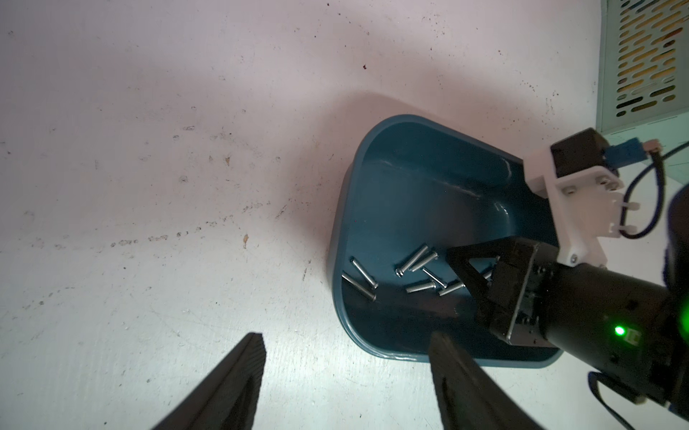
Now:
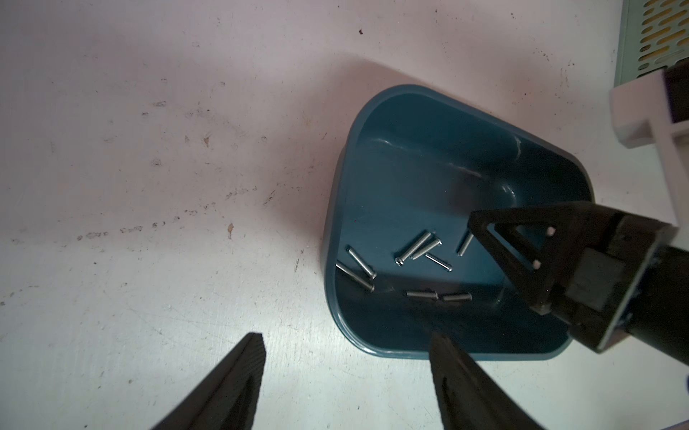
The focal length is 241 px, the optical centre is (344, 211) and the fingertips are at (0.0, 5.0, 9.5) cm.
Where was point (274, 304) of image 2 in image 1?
[283, 311]
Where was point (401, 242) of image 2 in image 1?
[401, 255]
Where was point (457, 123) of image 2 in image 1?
[450, 147]
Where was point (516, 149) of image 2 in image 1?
[507, 171]
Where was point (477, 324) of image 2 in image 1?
[473, 332]
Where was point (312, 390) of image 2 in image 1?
[316, 396]
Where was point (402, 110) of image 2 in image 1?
[402, 136]
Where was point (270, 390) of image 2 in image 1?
[277, 394]
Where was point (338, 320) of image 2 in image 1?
[345, 322]
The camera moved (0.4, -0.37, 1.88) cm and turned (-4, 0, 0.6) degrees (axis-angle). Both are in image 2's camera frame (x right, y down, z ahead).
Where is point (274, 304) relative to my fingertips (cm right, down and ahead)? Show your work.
Match in image 1: (283, 311)
Lens distortion: small, but non-square pixels can throw off triangulation
Depth ~ 19.1 cm
Right of the camera ~ -5.6 cm
Down from the camera ~ 6.9 cm
From the fingertips = (right, down, depth) - fingertips = (-5.6, 6.9, 19.1) - (0.0, 5.0, 9.5) = (-5.6, 1.9, 9.6) cm
Would the fingertips close on that exact spot? no
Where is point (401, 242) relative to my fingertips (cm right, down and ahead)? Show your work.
Match in image 1: (401, 255)
Lens distortion: small
With the camera's turn undone = (401, 255) rotated by (4, 0, -0.6) degrees = (401, 237)
Parallax in y = 237 - 242 = -5 px, too small to triangulate
Depth ~ 22.5 cm
Right of the camera ~ 5.3 cm
Down from the camera ~ 2.7 cm
From the fingertips = (right, down, depth) - fingertips = (5.3, 2.7, 22.5) - (0.0, 5.0, 9.5) = (5.3, -2.3, 13.0) cm
Would the fingertips close on that exact spot? no
